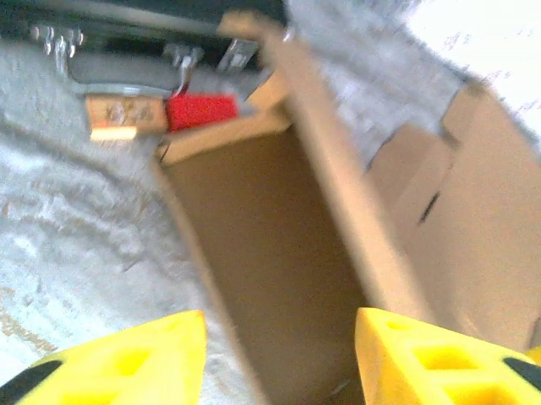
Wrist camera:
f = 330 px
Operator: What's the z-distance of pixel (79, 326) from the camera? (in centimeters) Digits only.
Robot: 23.7
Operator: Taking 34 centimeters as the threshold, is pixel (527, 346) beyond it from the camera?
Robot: yes
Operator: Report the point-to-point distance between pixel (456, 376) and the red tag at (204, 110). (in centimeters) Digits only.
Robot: 27.4
